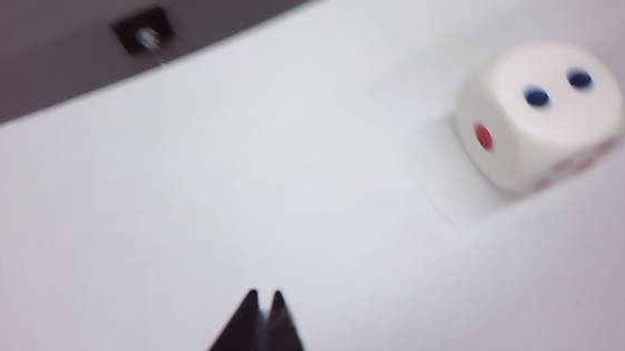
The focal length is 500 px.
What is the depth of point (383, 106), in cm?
40.9
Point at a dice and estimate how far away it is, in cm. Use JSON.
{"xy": [541, 119], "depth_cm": 30.4}
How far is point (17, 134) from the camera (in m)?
0.409
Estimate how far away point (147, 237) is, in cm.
36.2
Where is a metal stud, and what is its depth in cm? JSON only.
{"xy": [146, 32], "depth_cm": 86.7}
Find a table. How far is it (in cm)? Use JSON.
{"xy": [225, 198], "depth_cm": 37.5}
